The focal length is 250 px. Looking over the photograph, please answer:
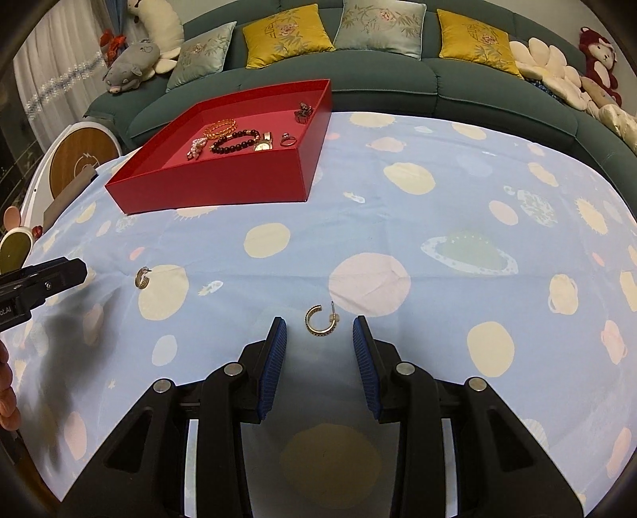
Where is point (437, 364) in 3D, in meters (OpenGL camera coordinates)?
(0.061, -0.054, -0.106)

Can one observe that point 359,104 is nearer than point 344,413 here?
No

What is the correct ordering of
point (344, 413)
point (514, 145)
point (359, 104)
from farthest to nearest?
point (359, 104), point (514, 145), point (344, 413)

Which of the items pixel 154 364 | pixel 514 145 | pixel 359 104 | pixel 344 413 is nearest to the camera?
pixel 344 413

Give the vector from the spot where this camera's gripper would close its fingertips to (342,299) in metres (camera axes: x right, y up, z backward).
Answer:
(0.012, 0.013, -0.007)

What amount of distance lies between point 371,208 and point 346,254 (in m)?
0.046

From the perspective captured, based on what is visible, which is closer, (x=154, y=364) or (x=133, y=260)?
(x=154, y=364)

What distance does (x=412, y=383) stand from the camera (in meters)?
0.068

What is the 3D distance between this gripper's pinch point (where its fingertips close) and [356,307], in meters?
0.022

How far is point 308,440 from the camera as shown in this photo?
3.64 inches

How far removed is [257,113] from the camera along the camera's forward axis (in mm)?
341

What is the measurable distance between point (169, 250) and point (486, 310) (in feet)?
0.777

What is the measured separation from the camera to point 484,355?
103mm

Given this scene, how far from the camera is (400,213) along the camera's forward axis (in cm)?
17.1

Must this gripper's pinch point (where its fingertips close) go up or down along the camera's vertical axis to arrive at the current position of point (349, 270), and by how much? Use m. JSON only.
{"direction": "up", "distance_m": 0.029}

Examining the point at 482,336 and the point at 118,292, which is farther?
the point at 118,292

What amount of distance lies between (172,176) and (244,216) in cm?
7.9

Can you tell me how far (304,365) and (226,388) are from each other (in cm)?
5.7

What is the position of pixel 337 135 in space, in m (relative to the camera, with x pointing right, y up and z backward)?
(0.021, 0.141, -0.257)

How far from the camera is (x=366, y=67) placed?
626 mm

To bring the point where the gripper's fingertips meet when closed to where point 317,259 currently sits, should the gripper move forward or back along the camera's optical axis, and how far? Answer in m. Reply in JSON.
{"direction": "forward", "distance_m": 0.026}

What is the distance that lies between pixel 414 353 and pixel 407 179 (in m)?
0.146

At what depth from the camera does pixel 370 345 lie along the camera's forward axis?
0.093 metres

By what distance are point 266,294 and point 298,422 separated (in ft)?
0.251

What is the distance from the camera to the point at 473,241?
0.148m

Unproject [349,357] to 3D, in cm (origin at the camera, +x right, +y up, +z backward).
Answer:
(1.6, -5.0, -11.6)

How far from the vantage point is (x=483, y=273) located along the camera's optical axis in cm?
13.2
